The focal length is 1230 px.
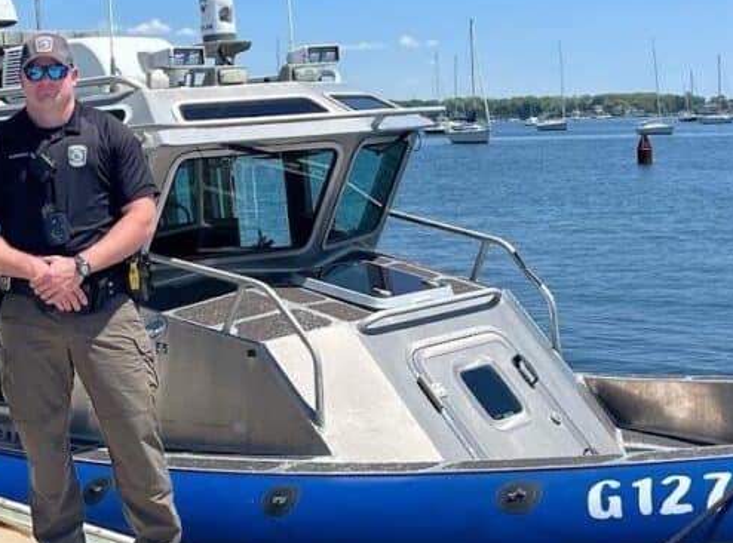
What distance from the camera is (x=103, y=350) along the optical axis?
3746 millimetres

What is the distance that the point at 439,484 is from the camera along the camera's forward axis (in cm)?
495

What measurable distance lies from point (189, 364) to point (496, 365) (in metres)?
1.49

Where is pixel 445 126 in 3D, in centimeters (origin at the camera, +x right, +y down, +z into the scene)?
(42, -78, 661)

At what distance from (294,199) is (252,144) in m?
0.57

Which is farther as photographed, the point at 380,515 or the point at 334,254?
the point at 334,254

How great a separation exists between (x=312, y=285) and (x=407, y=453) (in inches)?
43.4

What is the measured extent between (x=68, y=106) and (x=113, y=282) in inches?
22.1

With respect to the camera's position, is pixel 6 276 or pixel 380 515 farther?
pixel 380 515

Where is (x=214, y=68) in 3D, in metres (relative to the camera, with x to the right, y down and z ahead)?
(-0.81, -1.07, 6.46)

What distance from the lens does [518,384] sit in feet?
20.0

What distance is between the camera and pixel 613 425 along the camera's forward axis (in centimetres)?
687

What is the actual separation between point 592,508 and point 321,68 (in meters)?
2.99

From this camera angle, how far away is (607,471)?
4.75 meters

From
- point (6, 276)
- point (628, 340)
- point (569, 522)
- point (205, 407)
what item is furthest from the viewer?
point (628, 340)

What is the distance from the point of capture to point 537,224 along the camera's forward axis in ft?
103

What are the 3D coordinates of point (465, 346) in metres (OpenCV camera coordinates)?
(0.47, 0.36, 5.96)

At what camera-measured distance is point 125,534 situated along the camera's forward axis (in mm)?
5122

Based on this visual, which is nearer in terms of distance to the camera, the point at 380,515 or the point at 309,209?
the point at 380,515

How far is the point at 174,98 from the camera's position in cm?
585

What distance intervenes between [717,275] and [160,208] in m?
16.6

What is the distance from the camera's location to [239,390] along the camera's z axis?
5.58 m

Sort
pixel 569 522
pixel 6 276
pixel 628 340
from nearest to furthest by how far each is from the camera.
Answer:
pixel 6 276 < pixel 569 522 < pixel 628 340
